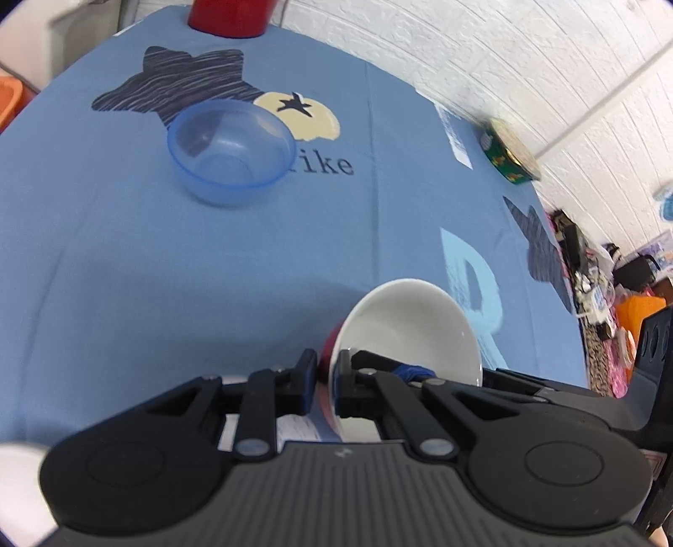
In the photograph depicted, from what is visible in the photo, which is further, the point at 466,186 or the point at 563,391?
the point at 466,186

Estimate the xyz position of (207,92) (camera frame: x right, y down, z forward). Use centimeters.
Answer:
(-15.2, -20.3, 27.1)

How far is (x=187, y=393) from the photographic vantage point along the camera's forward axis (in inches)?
3.35

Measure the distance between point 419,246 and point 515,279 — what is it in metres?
0.18

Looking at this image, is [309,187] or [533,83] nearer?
[309,187]

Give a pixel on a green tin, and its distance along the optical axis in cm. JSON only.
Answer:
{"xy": [509, 155], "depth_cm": 49.7}

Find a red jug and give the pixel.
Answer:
[229,16]

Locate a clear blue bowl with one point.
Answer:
[229,152]

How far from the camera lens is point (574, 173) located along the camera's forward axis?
66.8 centimetres

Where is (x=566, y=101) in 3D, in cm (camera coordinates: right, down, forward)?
(49.4, -40.4, 49.0)

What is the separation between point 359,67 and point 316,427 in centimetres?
54.2

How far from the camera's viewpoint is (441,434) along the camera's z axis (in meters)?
0.06

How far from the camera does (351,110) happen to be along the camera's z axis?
1.227 feet

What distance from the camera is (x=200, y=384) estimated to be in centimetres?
9.0

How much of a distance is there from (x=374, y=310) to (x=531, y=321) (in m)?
0.30

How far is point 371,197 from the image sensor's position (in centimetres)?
31.4

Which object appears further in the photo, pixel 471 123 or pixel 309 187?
pixel 471 123

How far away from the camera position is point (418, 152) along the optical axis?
406 mm

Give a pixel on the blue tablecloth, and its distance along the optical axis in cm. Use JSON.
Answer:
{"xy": [168, 274], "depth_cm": 18.8}

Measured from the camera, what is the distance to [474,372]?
17.9 centimetres

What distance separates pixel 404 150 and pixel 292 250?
24.1 cm
